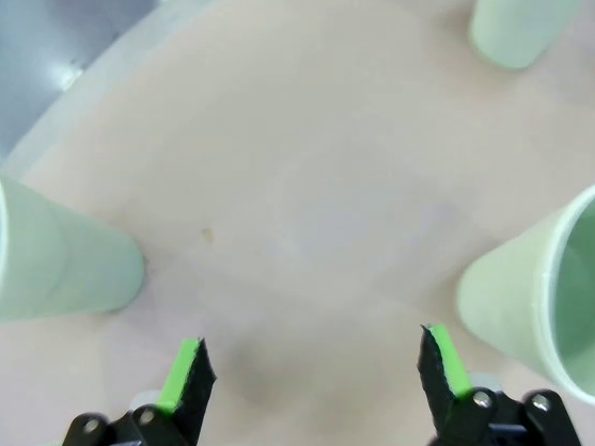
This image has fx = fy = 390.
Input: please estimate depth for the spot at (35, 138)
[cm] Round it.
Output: about 146 centimeters
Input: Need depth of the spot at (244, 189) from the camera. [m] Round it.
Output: about 0.30 meters
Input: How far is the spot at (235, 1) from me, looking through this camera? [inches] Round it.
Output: about 13 inches
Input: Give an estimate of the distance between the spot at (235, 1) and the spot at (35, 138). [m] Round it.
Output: about 1.60 meters
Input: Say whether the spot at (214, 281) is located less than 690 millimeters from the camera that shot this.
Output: yep
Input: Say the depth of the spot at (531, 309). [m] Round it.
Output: about 0.12 meters
